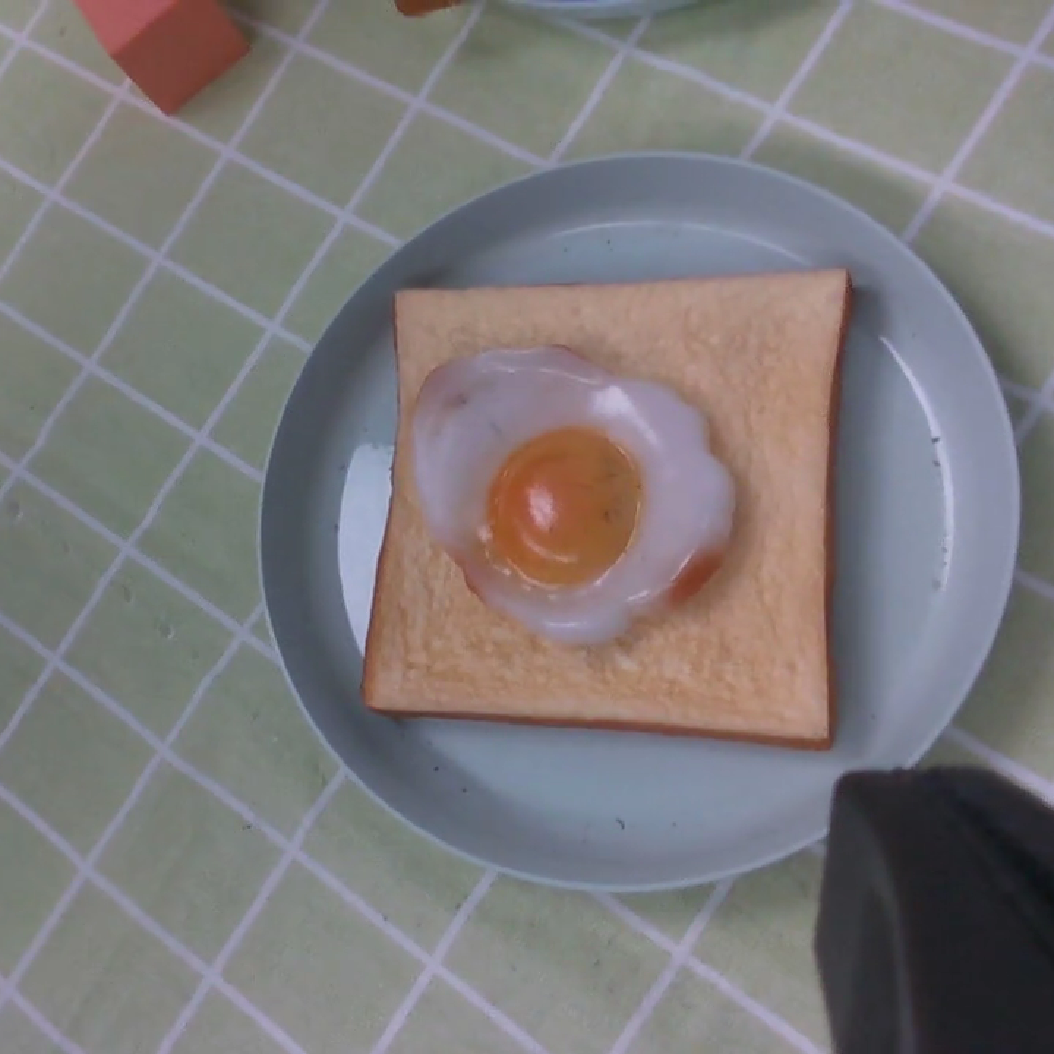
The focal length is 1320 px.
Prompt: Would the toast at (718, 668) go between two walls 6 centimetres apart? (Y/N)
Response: N

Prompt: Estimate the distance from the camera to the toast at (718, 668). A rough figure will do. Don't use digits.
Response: thirty-one centimetres

